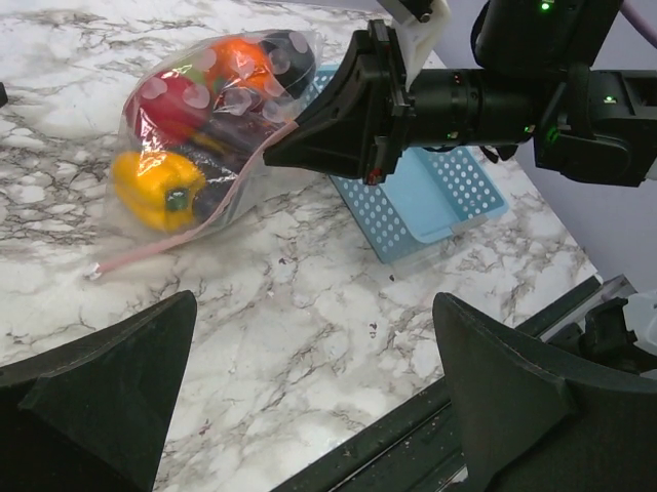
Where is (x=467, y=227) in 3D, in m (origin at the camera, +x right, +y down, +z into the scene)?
(0.178, -0.032, 0.528)

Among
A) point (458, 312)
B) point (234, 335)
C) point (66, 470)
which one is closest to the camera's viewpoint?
point (66, 470)

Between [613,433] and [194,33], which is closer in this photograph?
[613,433]

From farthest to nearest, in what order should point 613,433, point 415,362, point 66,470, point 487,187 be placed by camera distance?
point 487,187
point 415,362
point 66,470
point 613,433

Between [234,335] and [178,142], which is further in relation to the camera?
[234,335]

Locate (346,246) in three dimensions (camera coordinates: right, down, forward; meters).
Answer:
(0.019, -0.006, 0.538)

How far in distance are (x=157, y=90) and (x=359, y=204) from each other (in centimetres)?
27.3

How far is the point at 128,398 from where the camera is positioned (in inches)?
3.91

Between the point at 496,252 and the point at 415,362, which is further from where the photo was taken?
the point at 496,252

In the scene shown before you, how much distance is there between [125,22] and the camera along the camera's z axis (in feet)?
1.87

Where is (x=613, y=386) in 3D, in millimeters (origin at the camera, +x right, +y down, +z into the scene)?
(45, 22, 64)

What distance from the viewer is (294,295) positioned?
1.544 feet

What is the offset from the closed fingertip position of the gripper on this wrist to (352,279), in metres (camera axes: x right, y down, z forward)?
(0.033, 0.017, 0.367)

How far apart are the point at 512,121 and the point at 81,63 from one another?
519mm

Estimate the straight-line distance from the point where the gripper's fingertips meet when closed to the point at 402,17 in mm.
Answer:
179

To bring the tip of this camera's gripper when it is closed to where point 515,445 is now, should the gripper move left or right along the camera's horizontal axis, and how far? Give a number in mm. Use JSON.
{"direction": "right", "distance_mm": 46}

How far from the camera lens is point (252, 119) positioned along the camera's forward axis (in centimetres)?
37.8

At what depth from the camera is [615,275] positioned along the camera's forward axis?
77.2 centimetres

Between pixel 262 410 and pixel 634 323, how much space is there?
1.398ft

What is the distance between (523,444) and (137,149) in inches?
15.53

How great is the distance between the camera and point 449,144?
0.30m

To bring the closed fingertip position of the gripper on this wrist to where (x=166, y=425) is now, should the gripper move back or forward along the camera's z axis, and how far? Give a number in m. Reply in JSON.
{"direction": "back", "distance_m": 0.027}

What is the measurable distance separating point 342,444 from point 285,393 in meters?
0.08

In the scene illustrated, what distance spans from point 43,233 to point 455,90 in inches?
15.63

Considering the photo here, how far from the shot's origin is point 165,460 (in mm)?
344

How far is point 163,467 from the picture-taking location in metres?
0.34

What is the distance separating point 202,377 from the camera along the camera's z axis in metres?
0.39
